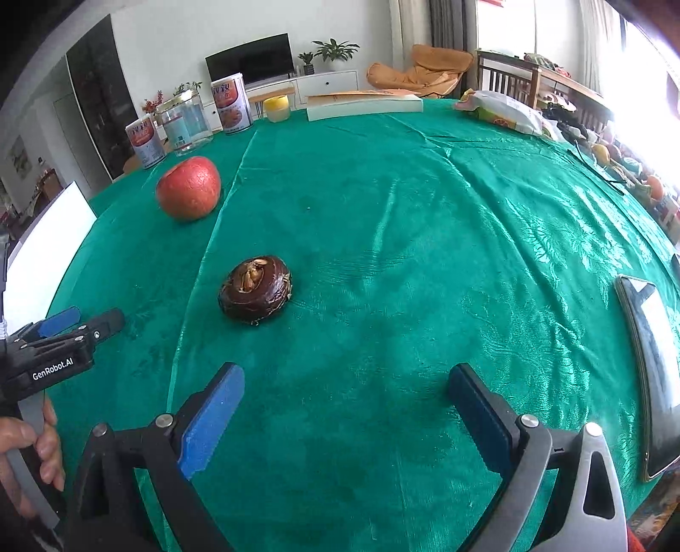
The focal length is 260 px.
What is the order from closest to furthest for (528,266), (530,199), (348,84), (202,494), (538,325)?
(202,494), (538,325), (528,266), (530,199), (348,84)

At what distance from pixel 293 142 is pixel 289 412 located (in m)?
0.34

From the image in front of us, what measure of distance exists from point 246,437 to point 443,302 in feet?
0.42

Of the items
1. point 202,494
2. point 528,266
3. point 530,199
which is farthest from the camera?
point 530,199

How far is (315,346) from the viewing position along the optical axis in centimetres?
13.4

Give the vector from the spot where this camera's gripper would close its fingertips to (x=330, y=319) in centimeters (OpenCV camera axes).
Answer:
(-0.8, -2.2, 1.4)

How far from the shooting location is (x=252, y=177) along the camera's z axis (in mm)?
261

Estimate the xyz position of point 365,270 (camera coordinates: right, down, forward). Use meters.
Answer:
(0.013, -0.014, 0.161)

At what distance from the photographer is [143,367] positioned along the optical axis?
132mm

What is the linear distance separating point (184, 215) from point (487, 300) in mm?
257

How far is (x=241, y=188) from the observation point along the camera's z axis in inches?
9.78

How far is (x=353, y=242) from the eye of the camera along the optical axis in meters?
0.18

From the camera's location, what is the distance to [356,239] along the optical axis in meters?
0.18

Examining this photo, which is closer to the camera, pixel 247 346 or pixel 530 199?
pixel 247 346

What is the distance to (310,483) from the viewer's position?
0.09 m

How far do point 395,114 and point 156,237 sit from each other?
409mm

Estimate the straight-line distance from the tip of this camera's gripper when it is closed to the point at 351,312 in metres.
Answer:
0.03

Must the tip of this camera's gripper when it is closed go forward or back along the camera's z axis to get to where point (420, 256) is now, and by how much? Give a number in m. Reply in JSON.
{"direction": "forward", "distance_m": 0.035}

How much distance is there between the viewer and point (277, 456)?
0.10m

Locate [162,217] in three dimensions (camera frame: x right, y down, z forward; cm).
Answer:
(-21.3, -8.8, 24.5)

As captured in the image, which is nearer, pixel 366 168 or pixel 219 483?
pixel 219 483

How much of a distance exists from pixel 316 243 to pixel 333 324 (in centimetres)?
6.6

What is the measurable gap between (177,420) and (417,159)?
295 mm

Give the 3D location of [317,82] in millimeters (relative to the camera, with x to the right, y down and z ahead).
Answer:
(-264, -2077, 1973)

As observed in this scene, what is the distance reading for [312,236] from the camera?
0.611 feet

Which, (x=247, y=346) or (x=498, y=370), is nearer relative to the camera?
(x=498, y=370)

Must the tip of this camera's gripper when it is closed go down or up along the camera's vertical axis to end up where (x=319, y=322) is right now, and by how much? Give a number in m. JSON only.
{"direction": "up", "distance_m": 0.020}
